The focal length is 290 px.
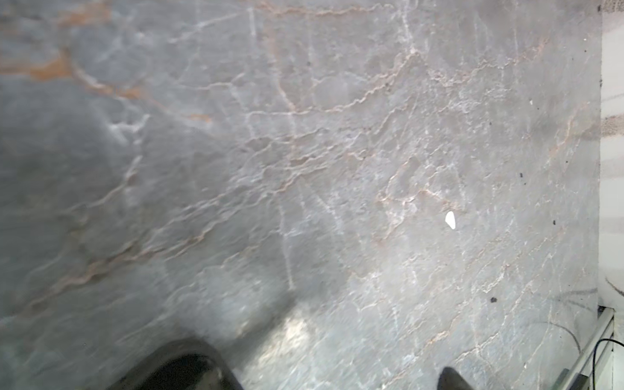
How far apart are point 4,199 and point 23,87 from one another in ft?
0.085

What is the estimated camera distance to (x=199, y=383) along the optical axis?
8.1 cm

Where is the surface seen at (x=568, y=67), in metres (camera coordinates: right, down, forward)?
(0.292, -0.135, 0.319)

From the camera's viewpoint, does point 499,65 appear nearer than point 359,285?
No

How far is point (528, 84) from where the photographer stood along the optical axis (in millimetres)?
253

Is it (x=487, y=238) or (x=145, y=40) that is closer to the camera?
(x=145, y=40)

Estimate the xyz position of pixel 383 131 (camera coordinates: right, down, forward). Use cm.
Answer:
(3.7, -3.0, 14.6)

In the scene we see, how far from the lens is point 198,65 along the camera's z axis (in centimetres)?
9.8

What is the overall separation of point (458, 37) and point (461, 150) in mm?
67

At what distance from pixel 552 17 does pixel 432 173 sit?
0.255 meters

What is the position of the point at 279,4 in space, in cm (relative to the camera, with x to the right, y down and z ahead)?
(-1.2, -6.7, 11.5)

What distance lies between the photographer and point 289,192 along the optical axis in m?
0.115

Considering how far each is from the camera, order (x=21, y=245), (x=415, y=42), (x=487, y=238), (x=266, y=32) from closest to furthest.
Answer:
(x=21, y=245)
(x=266, y=32)
(x=415, y=42)
(x=487, y=238)

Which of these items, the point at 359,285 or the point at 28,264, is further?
the point at 359,285

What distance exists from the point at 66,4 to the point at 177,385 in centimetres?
10.3

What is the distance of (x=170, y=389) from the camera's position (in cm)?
8.6

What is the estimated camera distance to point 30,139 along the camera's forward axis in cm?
7.5

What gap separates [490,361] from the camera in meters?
0.213

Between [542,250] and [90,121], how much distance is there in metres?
0.360

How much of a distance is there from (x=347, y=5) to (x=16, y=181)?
13.2 centimetres

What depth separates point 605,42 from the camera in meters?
0.471

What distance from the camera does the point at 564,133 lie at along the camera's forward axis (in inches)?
12.38

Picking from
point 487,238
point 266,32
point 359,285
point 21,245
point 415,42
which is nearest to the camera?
point 21,245
